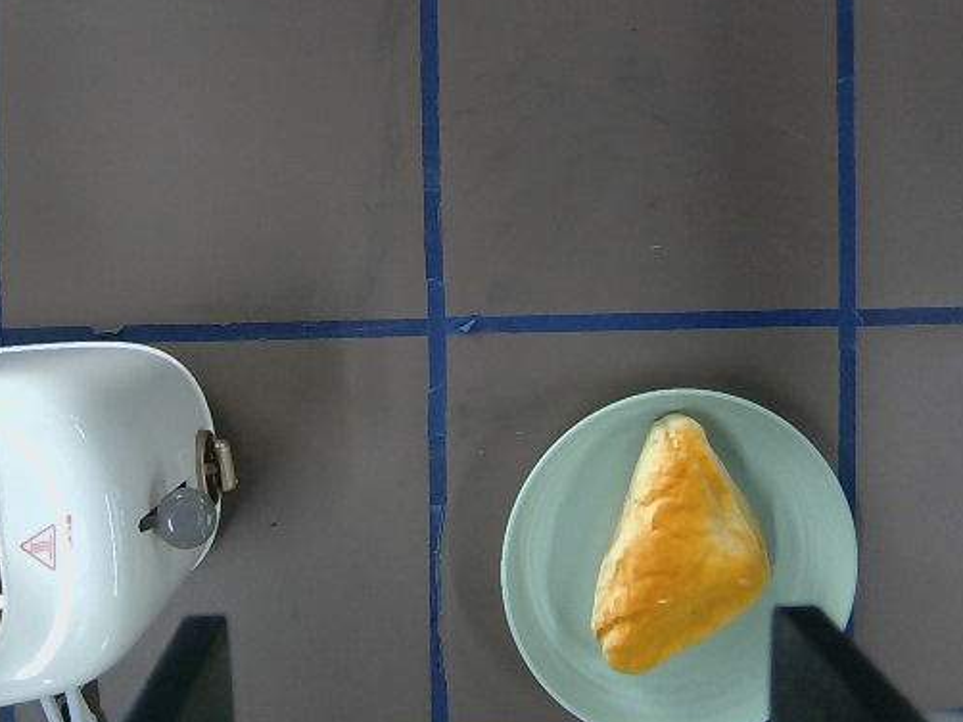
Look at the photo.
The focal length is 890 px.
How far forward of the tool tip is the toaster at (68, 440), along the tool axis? 17.9 cm
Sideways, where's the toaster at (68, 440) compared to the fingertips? left: 15.0 cm
